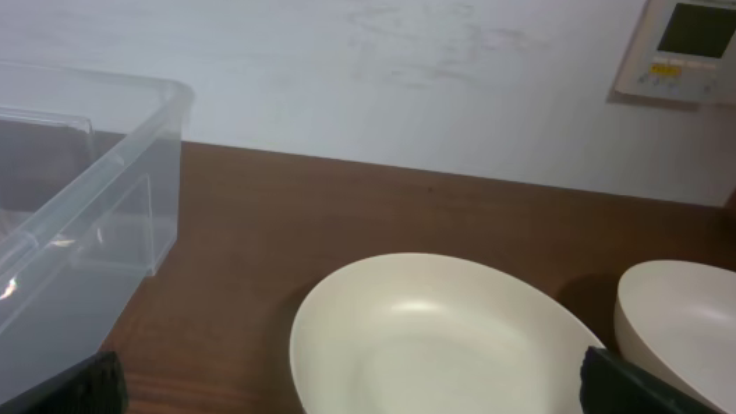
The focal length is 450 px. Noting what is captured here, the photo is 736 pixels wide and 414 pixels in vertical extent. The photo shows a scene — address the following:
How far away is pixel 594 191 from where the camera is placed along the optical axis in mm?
650

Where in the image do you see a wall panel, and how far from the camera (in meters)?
[689, 42], 0.537 meters

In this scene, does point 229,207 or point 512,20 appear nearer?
point 229,207

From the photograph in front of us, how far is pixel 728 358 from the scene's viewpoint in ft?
1.252

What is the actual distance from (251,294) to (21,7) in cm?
47.9

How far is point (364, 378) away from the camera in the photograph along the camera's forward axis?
0.303 metres

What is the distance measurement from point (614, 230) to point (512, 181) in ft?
0.464

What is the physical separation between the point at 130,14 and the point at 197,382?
18.08 inches

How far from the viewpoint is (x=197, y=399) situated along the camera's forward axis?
270 millimetres

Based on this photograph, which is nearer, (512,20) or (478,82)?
(512,20)

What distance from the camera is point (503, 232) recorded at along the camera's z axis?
51.5 centimetres

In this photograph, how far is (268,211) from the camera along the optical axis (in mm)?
478

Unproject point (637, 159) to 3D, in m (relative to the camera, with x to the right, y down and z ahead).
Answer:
(0.361, -0.063, 0.623)

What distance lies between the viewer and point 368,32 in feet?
1.768

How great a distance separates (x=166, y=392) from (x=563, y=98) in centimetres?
54.3

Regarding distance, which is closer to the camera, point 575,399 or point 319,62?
point 575,399

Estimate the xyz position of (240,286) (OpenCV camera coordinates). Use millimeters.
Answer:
(-105, 65, 367)

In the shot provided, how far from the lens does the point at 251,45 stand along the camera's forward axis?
54.7cm
